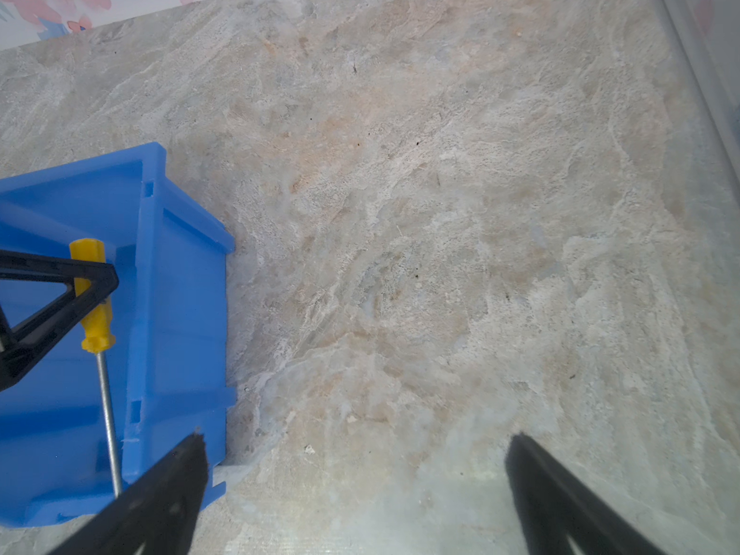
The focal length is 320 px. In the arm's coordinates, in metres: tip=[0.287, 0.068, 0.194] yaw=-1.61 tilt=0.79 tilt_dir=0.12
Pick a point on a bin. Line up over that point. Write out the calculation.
Bin: at (178, 306)
Going straight down, the gripper lands at: (393, 403)
Offset right in the image ≈ -0.152 m
Offset up in the image ≈ 0.068 m
Image right, in the arm's axes = (cos(yaw), sin(yaw)) = (cos(-1.61), sin(-1.61)) = (-0.039, -0.999)
Image up, in the arm's axes = (-sin(yaw), cos(yaw)) = (0.999, -0.039)
Move = offset right × image right + offset up × image up = -0.152 × (-0.039, -0.999) + 0.068 × (0.999, -0.039) = (0.074, 0.149) m
Target = tip + move = (0.287, 0.068) + (0.074, 0.149) = (0.361, 0.217) m
Length of the move = √(0.074² + 0.149²) = 0.166 m
Lined up before the move (within 0.02 m)? 0.166 ≥ 0.02, so no
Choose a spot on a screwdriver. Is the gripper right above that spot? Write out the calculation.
Screwdriver: at (96, 325)
Going straight down, the gripper lands at: (393, 403)
Offset right in the image ≈ -0.186 m
Offset up in the image ≈ 0.052 m
Image right, in the arm's axes = (cos(yaw), sin(yaw)) = (cos(-1.61), sin(-1.61)) = (-0.039, -0.999)
Image up, in the arm's axes = (-sin(yaw), cos(yaw)) = (0.999, -0.039)
Move = offset right × image right + offset up × image up = -0.186 × (-0.039, -0.999) + 0.052 × (0.999, -0.039) = (0.059, 0.184) m
Target = tip + move = (0.287, 0.068) + (0.059, 0.184) = (0.346, 0.252) m
Length of the move = √(0.059² + 0.184²) = 0.193 m
Lined up (within 0.02 m)? 0.193 ≥ 0.02, so no
